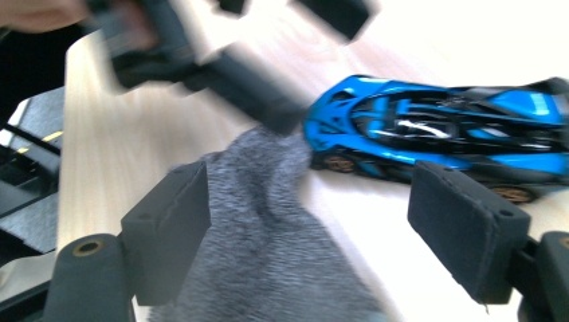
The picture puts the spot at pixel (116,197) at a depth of 22.1 cm.
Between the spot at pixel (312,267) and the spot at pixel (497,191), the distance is 10.4 cm.
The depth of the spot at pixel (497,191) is 15.1 cm.
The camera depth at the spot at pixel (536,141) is 14.8 cm.
